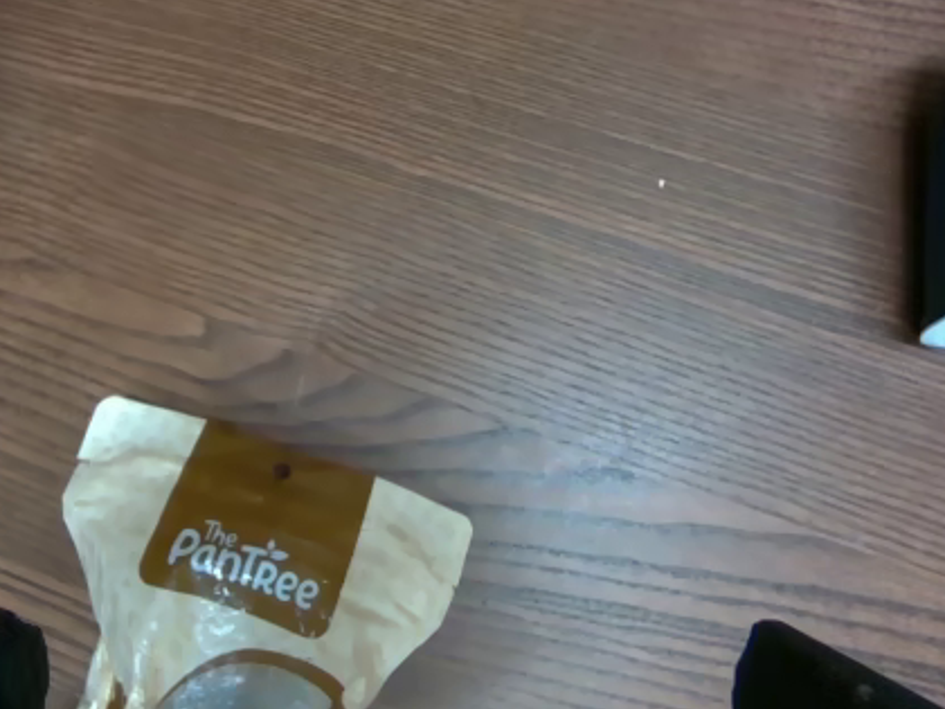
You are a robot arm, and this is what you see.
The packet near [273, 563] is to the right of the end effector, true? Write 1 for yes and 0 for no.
0
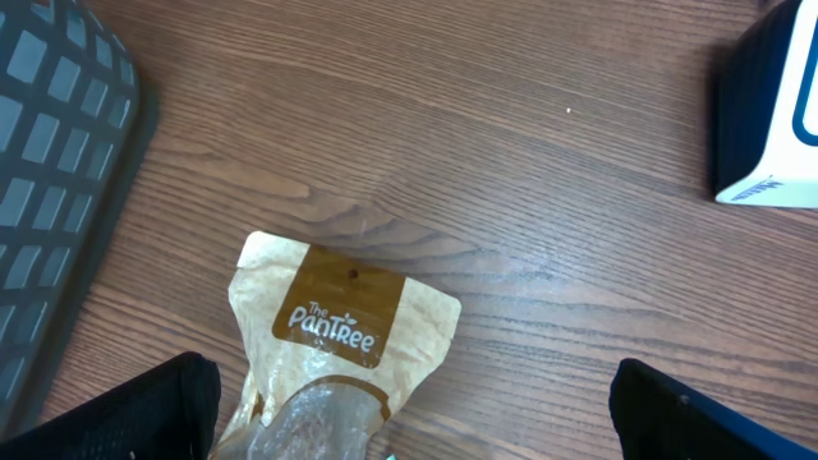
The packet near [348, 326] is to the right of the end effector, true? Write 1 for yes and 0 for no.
0
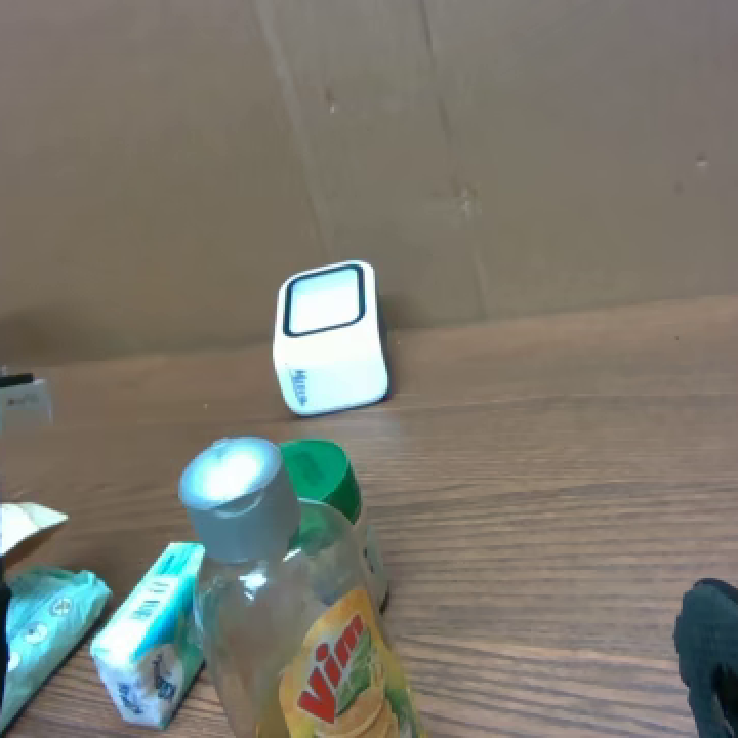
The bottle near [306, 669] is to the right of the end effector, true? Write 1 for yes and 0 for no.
0
